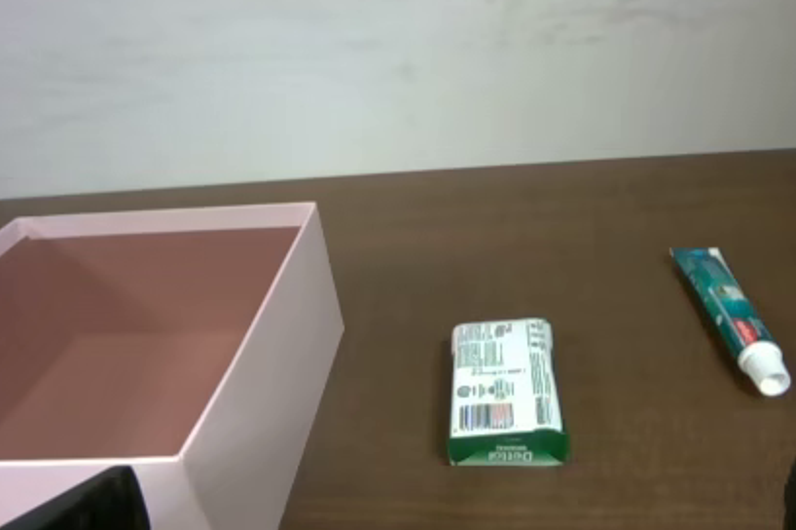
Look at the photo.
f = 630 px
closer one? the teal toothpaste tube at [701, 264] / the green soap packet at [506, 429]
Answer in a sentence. The green soap packet is in front.
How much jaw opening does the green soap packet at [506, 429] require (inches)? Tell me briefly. 2.0 in
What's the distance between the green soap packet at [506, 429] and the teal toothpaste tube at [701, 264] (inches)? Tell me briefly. Estimated: 7.9 in.
